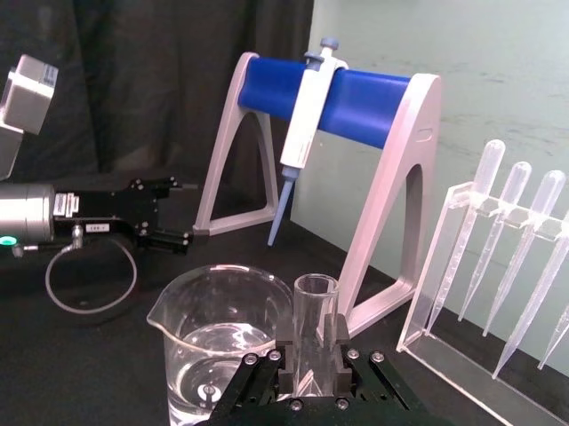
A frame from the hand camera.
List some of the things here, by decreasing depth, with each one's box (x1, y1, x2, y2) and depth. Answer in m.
- white blue micropipette: [268, 38, 348, 246]; 0.363 m
- clear plastic pipette rack: [397, 182, 569, 426]; 0.328 m
- blue white pipette stand: [193, 52, 441, 335]; 0.318 m
- plastic transfer pipette: [427, 139, 505, 334]; 0.285 m
- glass beaker: [147, 264, 293, 426]; 0.284 m
- plastic transfer pipette: [458, 162, 532, 321]; 0.274 m
- plastic transfer pipette: [483, 170, 565, 336]; 0.264 m

